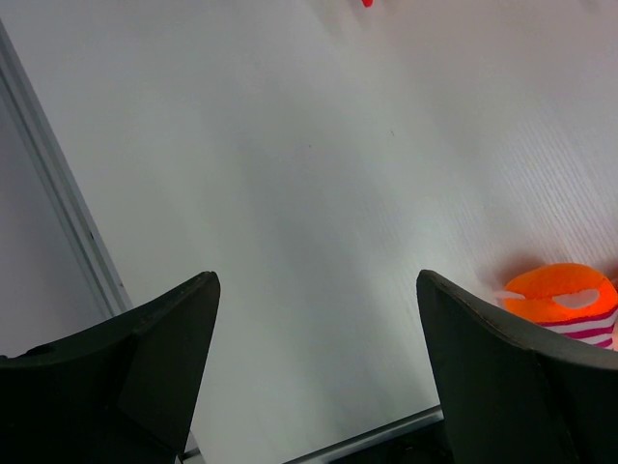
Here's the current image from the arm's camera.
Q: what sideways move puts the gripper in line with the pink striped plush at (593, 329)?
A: Roughly 21.5 centimetres right.
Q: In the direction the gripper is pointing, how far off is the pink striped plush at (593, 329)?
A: Around 4.9 centimetres forward.
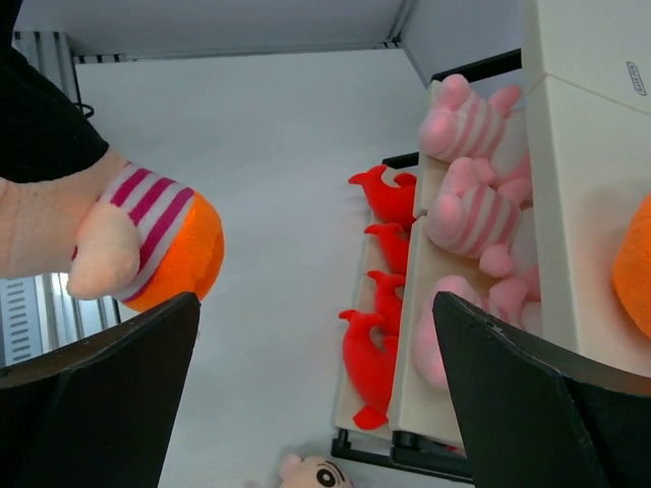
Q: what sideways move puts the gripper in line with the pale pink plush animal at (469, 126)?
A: Roughly 16.9 centimetres right.
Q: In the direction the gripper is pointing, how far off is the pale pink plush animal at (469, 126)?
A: Around 31.5 centimetres forward.
